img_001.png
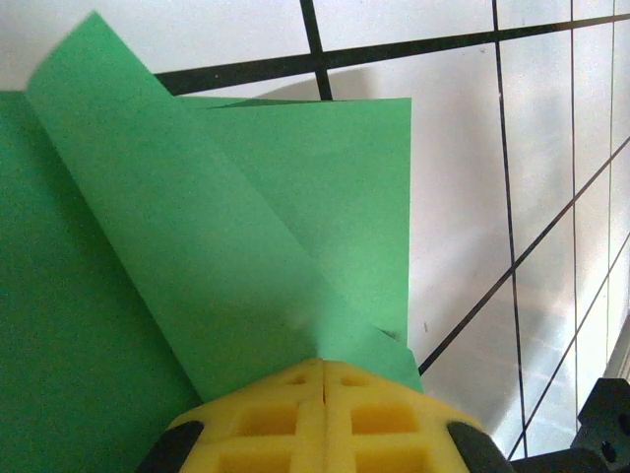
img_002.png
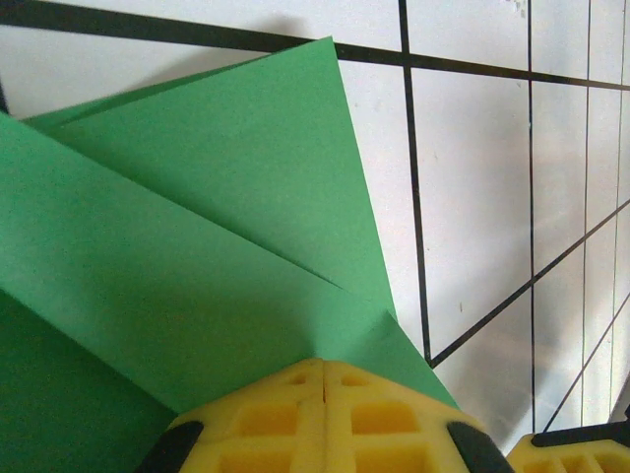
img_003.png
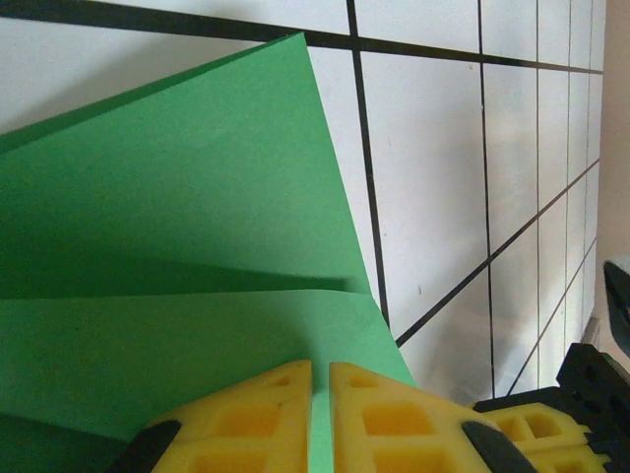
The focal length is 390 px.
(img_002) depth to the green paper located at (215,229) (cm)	7
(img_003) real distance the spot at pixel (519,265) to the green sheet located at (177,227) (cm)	24
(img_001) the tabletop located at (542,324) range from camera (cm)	22
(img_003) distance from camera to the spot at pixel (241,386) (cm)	8
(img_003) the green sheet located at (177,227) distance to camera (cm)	7
